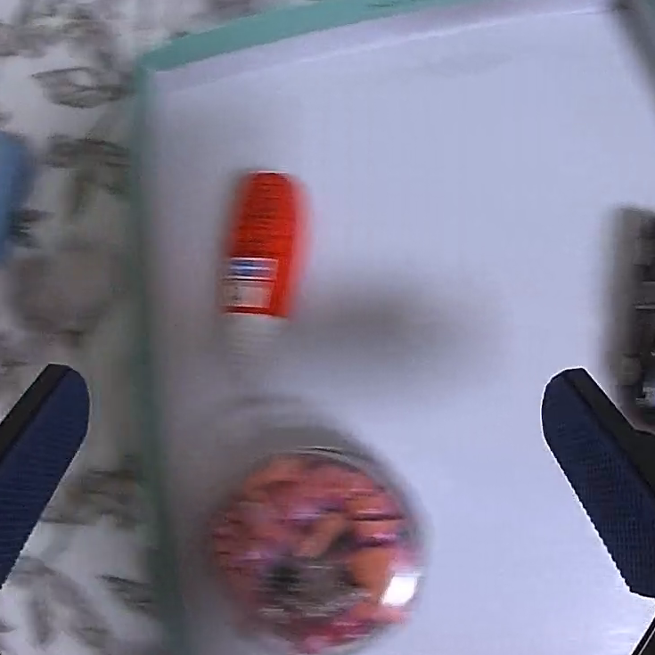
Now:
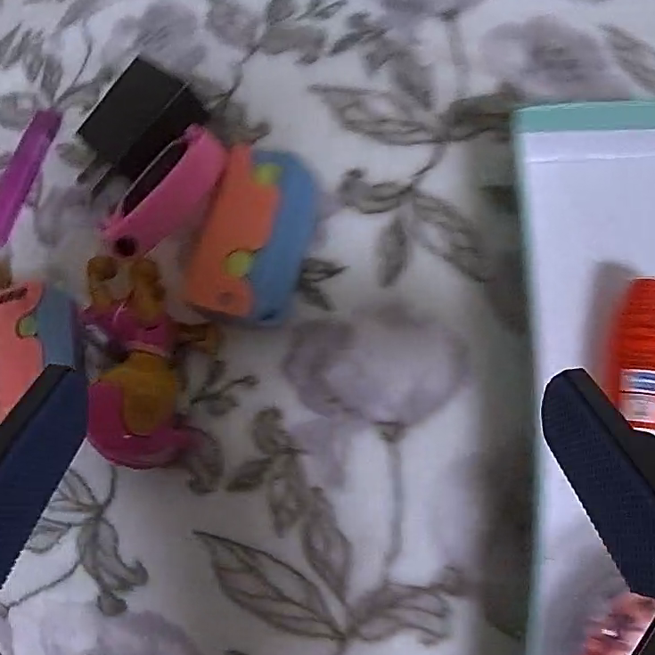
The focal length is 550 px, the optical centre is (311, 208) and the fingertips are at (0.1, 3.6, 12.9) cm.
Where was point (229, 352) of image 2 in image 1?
out of view
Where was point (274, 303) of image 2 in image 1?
out of view
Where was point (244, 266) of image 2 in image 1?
out of view
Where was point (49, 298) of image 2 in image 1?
out of view
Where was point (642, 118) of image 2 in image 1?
[269, 31]
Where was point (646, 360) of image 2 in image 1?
[249, 248]
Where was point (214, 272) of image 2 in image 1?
out of view
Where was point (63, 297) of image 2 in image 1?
out of view
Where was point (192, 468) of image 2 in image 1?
out of view
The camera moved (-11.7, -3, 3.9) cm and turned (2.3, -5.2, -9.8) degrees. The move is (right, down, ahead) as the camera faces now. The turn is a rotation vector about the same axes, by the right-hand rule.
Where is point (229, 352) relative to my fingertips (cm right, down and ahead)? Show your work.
Same point in image 1: out of view, so can't triangulate
Depth ≈ 20.5 cm
Right of the camera = (x − centre x) × depth ÷ focal length = (229 − 311) × 20.5 ÷ 550 = -3.1 cm
Down from the camera = (y − centre y) × depth ÷ focal length = (352 − 208) × 20.5 ÷ 550 = 5.4 cm
From the fingertips = (right, down, depth) − fingertips = (-3.1, 5.4, 20.5) − (0.1, 3.6, 12.9) = (-3.2, 1.8, 7.6) cm
If I closed now, would that point be between the fingertips? no
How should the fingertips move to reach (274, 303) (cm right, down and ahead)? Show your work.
Same point in image 1: out of view, so can't triangulate
Depth ≈ 19.5 cm
Right of the camera = (x − centre x) × depth ÷ focal length = (274 − 311) × 19.5 ÷ 550 = -1.3 cm
Down from the camera = (y − centre y) × depth ÷ focal length = (303 − 208) × 19.5 ÷ 550 = 3.4 cm
From the fingertips = (right, down, depth) − fingertips = (-1.3, 3.4, 19.5) − (0.1, 3.6, 12.9) = (-1.4, -0.2, 6.6) cm
If I closed now, would that point be between the fingertips? no
